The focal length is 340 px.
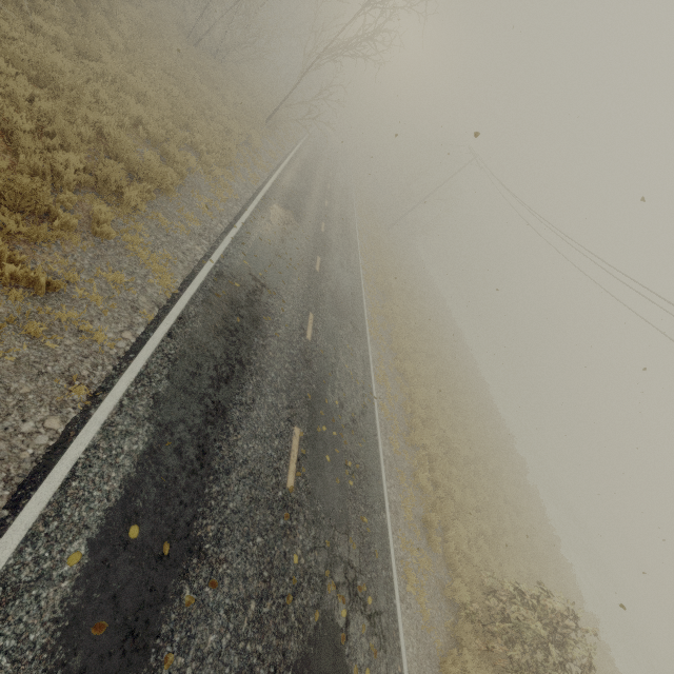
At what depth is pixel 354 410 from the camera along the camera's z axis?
10648 mm

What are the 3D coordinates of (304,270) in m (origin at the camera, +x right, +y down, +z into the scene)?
(-1.31, -2.72, 13.73)

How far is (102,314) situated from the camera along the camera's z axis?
605 centimetres

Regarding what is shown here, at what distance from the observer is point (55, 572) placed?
12.1 ft

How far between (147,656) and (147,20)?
22896 mm

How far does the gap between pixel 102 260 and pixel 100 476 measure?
14.1 ft

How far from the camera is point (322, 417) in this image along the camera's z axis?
902 cm

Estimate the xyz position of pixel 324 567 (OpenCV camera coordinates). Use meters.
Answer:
(-0.23, 4.37, 6.41)

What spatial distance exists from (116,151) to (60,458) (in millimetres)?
7771

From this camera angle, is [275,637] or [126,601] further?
[275,637]

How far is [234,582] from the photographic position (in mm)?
4988

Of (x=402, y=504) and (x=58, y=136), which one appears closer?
(x=58, y=136)

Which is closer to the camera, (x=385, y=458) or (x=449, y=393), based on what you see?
(x=385, y=458)

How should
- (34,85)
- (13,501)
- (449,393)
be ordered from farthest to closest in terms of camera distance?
(449,393) > (34,85) > (13,501)

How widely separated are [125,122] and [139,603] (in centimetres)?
1173

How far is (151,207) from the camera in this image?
8773 mm

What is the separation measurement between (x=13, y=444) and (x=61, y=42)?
11.7 metres

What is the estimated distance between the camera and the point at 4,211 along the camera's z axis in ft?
18.2

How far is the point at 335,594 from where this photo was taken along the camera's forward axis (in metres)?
6.25

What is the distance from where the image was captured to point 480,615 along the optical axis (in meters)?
9.18

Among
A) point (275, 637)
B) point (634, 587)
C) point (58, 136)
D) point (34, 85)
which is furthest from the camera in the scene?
point (634, 587)

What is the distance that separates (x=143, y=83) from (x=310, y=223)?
28.0ft

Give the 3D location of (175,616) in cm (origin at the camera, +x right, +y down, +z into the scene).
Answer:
(-203, 352, 424)
